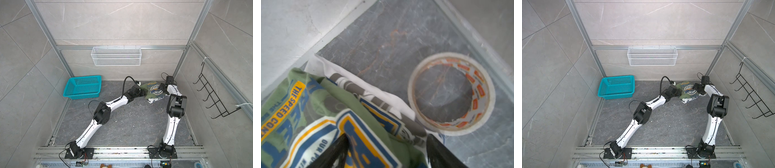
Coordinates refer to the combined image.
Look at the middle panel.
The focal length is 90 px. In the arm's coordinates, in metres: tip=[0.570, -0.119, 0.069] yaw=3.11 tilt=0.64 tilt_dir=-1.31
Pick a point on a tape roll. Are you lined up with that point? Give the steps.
Tape roll: at (451, 92)
Going straight down, the gripper lands at: (387, 137)
Offset right in the image ≈ 0.080 m
Offset up in the image ≈ 0.044 m
Image right, in the arm's axes = (cos(yaw), sin(yaw)) = (cos(3.11), sin(3.11)) = (-1.000, 0.032)
Image up, in the arm's axes = (-sin(yaw), cos(yaw)) = (-0.032, -1.000)
Move = offset right × image right + offset up × image up = 0.080 × (-1.000, 0.032) + 0.044 × (-0.032, -1.000) = (-0.081, -0.041) m
Target = tip + move = (0.570, -0.119) + (-0.081, -0.041) = (0.489, -0.160) m
Distance to move = √((-0.081)² + (-0.041)²) = 0.091 m
Lined up (within 0.02 m)? 0.091 ≥ 0.02, so no
